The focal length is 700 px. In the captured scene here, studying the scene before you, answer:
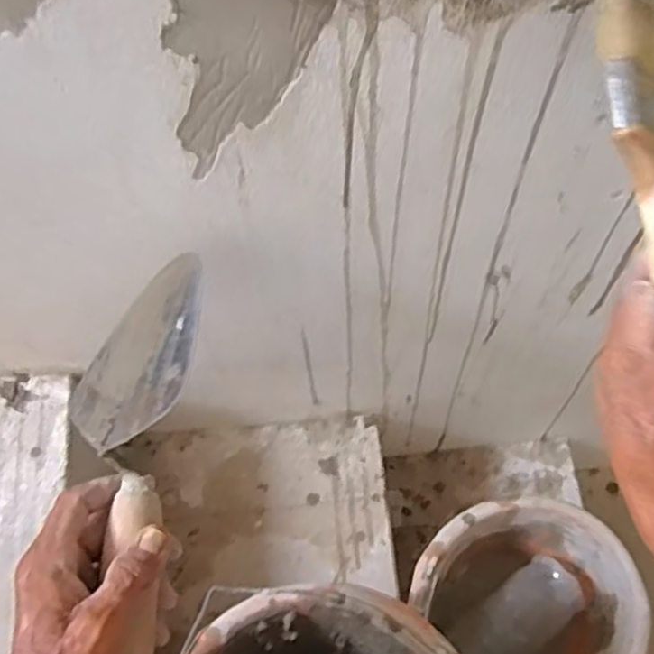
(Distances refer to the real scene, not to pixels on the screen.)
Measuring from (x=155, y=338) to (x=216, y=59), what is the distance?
15.7 cm

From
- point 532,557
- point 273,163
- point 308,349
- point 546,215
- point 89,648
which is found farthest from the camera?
point 532,557

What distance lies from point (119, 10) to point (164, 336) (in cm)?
16.7

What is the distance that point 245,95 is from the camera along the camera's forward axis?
0.394 meters

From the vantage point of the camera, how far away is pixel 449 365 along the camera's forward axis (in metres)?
0.704

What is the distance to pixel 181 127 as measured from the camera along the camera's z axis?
1.343ft

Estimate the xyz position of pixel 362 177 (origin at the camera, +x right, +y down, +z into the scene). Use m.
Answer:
(0.024, -0.089, 0.451)

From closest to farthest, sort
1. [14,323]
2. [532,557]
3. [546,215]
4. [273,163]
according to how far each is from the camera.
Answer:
[273,163] < [546,215] < [14,323] < [532,557]

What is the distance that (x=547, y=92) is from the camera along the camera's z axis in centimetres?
40.5

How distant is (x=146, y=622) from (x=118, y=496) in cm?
7.4

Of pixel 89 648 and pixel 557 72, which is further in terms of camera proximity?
pixel 557 72

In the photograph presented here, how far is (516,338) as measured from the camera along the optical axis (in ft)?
2.156

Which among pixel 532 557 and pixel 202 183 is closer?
pixel 202 183

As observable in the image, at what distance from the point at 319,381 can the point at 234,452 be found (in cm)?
14.8

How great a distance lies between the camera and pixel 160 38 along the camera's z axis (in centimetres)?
36.0

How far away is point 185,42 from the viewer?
36.5 cm

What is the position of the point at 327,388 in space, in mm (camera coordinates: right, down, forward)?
(2, 67, 714)

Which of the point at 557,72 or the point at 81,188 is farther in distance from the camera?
the point at 81,188

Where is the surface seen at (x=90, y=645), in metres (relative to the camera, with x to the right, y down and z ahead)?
(-0.119, 0.162, 0.341)

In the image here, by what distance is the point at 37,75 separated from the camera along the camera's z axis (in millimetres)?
375

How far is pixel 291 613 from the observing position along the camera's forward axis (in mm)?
552

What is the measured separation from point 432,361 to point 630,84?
40.6 cm

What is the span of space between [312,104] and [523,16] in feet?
0.380
